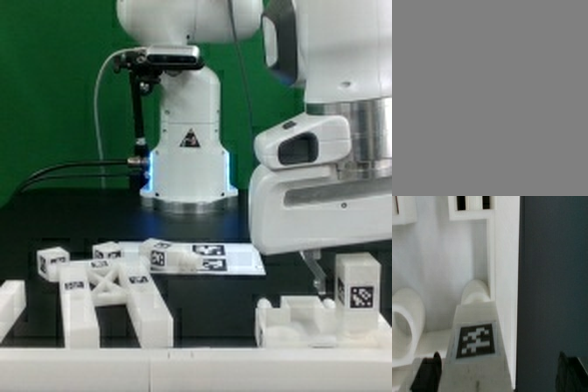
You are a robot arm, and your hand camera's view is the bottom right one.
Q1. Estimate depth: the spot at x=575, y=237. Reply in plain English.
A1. The camera is separated from the spot at x=575, y=237 by 15.8 cm.

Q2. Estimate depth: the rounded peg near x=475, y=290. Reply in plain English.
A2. The camera is separated from the rounded peg near x=475, y=290 by 12.9 cm.

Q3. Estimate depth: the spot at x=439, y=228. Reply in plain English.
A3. The camera is separated from the spot at x=439, y=228 by 13.5 cm.

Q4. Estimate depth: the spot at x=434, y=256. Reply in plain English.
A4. The camera is separated from the spot at x=434, y=256 by 13.9 cm.

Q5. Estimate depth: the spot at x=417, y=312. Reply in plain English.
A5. The camera is separated from the spot at x=417, y=312 by 13.3 cm.

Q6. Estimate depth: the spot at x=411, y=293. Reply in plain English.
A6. The camera is separated from the spot at x=411, y=293 by 13.8 cm.

